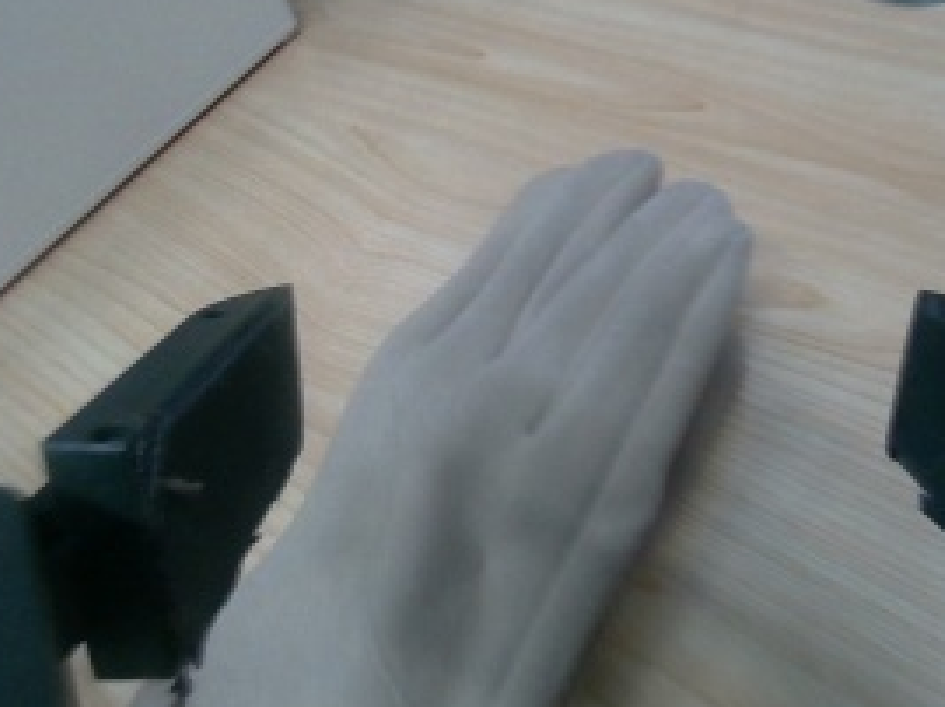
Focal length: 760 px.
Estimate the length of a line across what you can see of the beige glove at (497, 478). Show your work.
True size ≈ 8.2 cm
Endpoints: (354, 393), (628, 556)
Size in pixels = √((628 - 354)² + (556 - 393)²) = 319 px
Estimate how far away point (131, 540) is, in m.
0.07
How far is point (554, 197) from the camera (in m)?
0.22
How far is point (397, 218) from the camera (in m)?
0.27
